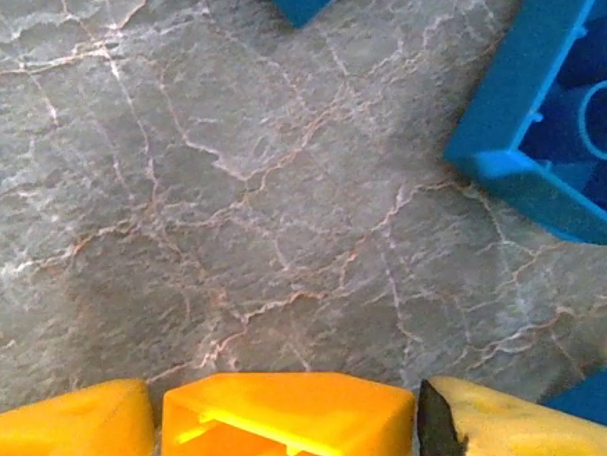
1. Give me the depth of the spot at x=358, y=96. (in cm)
10.1 cm
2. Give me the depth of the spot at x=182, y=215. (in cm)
9.4 cm
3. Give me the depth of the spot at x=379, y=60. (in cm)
10.2 cm
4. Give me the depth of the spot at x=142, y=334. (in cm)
9.3 cm
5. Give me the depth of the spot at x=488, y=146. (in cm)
9.0 cm
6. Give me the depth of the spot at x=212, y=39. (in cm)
9.3 cm
